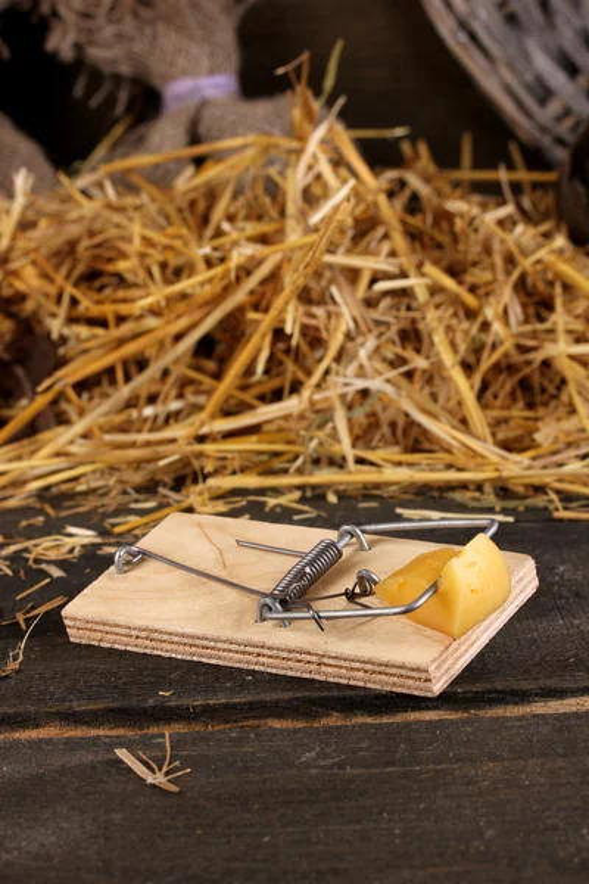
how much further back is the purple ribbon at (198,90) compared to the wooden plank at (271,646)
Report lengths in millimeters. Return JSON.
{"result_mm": 372}
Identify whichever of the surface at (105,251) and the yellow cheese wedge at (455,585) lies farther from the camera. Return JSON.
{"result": "surface at (105,251)"}
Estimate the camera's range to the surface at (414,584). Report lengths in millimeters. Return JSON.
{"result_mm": 446}
